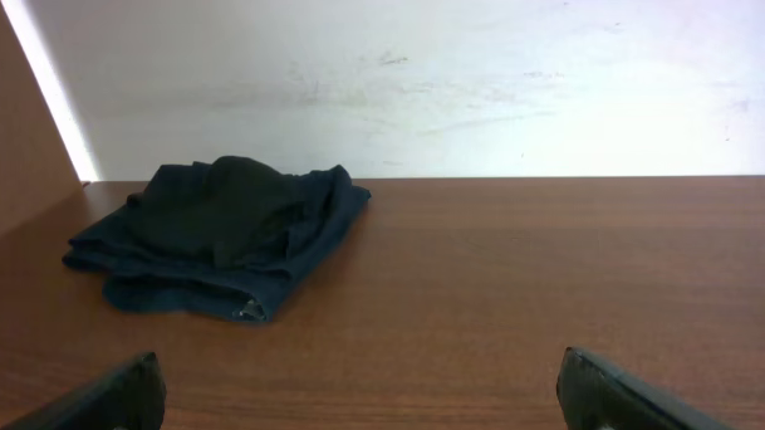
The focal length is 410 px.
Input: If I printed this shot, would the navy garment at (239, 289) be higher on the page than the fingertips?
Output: Yes.
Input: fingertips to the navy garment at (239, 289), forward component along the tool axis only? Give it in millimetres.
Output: The navy garment at (239, 289) is 223 millimetres ahead.
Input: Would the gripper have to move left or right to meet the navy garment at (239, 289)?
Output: The navy garment at (239, 289)? left.
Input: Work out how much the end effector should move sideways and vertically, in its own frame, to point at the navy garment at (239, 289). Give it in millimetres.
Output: Go 109 millimetres to the left and 132 millimetres down.
